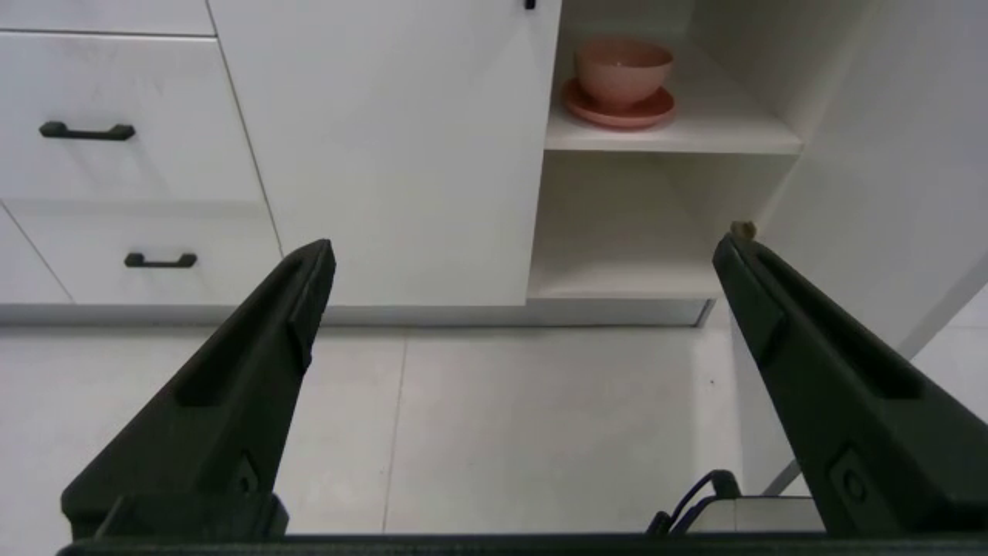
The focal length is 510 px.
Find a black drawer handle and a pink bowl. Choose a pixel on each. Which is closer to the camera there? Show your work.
Black drawer handle: pixel (53, 130), depth ≈ 62.1 cm
Pink bowl: pixel (629, 84), depth ≈ 71.2 cm
Compare the depths: 62.1 < 71.2
Answer: black drawer handle
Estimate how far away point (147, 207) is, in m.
0.72
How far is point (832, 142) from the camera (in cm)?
66.9
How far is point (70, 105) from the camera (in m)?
0.62
